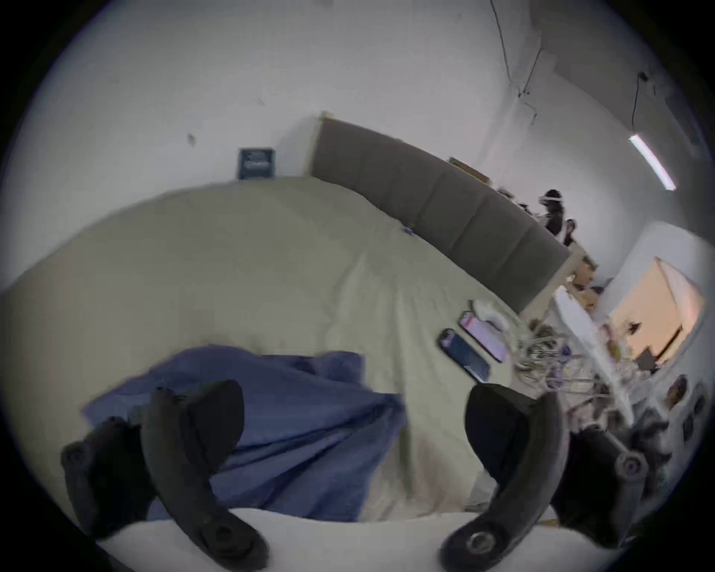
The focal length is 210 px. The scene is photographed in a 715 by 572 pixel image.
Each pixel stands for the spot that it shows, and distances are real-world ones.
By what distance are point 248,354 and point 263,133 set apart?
0.932 m

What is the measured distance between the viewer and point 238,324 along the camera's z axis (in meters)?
0.305

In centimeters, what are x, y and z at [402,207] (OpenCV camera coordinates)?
(16.1, -28.5, 71.5)

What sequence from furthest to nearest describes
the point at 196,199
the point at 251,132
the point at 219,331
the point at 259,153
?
1. the point at 259,153
2. the point at 251,132
3. the point at 196,199
4. the point at 219,331

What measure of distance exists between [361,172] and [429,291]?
558 millimetres

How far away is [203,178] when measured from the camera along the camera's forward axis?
639 mm

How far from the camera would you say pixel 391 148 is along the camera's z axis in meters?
0.661

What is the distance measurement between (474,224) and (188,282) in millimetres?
764

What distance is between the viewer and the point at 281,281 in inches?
15.75

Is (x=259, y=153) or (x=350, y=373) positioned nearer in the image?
(x=350, y=373)

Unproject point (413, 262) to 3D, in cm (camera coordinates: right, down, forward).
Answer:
(16.1, -7.1, 59.2)

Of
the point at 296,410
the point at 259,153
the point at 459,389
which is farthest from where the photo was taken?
the point at 259,153

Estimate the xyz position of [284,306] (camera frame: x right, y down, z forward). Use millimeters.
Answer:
(-131, 35, 362)

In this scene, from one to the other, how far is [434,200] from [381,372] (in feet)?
1.867

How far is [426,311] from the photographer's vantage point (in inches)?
18.84

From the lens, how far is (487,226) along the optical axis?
22.11 inches

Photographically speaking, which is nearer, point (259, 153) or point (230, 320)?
point (230, 320)

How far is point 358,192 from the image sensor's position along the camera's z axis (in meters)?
0.807

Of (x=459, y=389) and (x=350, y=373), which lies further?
(x=459, y=389)

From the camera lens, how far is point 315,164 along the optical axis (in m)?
0.904

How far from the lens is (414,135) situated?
1518 mm

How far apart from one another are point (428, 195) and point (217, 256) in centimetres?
64.4

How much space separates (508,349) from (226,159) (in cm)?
123.3
